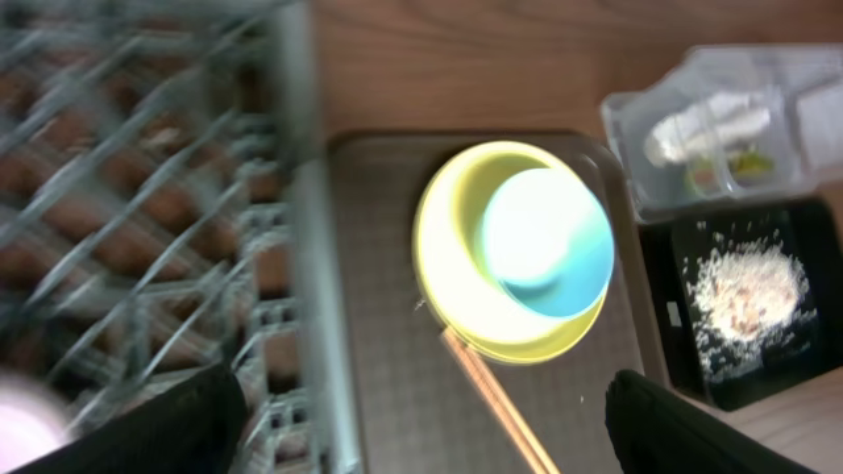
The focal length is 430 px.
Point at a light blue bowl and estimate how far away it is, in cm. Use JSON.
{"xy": [545, 232], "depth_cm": 39.3}
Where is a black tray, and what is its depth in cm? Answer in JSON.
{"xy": [742, 381], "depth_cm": 44.6}
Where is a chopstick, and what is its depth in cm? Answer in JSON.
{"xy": [472, 364], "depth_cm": 34.5}
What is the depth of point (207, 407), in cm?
8.3
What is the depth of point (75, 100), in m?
0.272
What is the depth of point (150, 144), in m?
0.284
